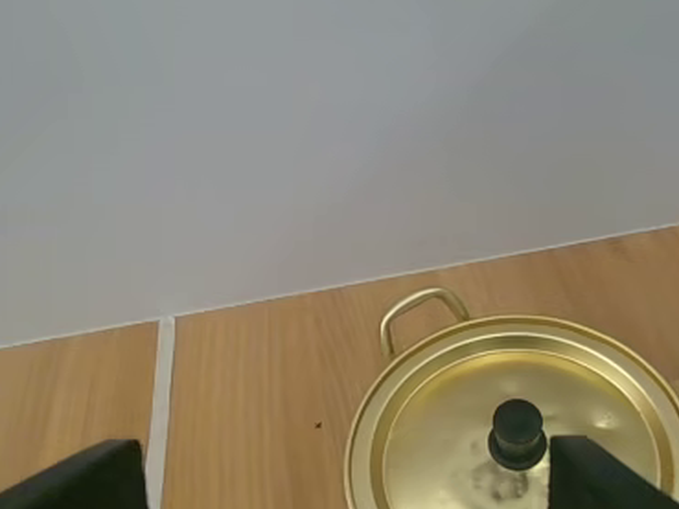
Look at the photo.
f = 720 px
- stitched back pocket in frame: No.
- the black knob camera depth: 12in.
